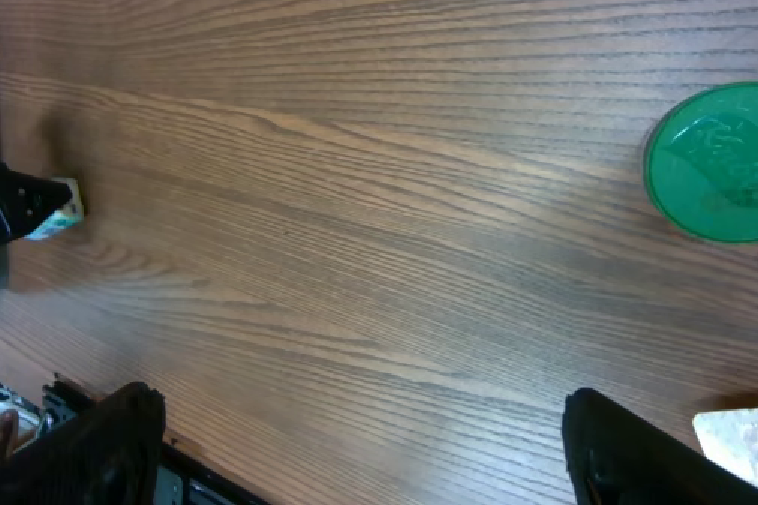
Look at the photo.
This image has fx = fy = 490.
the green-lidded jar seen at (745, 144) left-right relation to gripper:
Right.
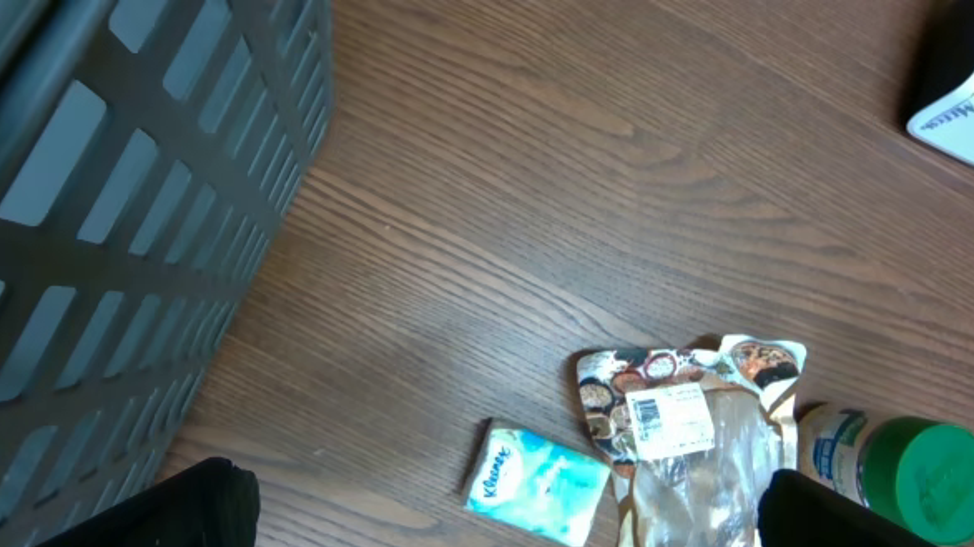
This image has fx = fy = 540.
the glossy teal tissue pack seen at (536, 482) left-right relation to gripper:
Right.
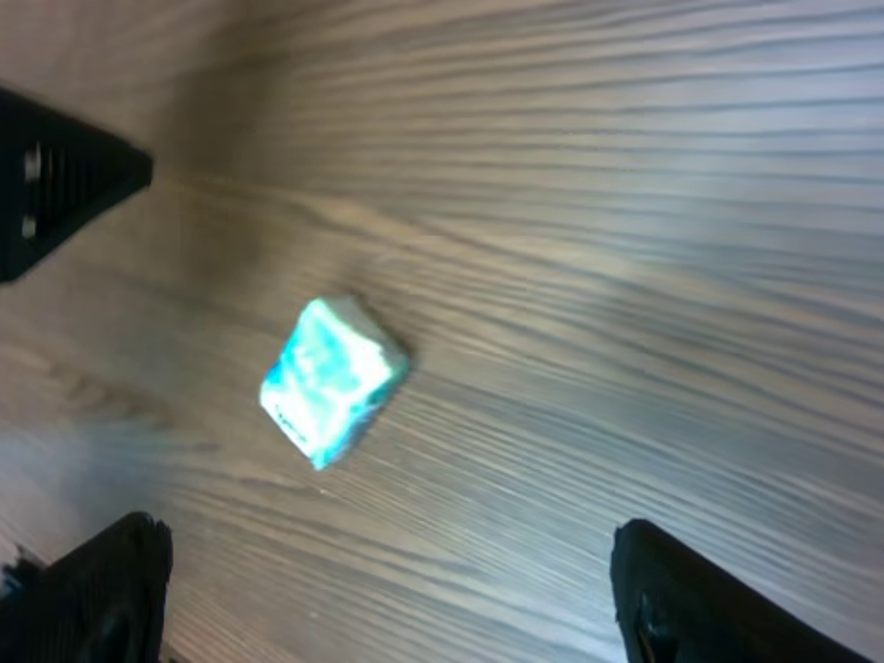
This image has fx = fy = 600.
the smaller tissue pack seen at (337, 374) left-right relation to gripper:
Left.
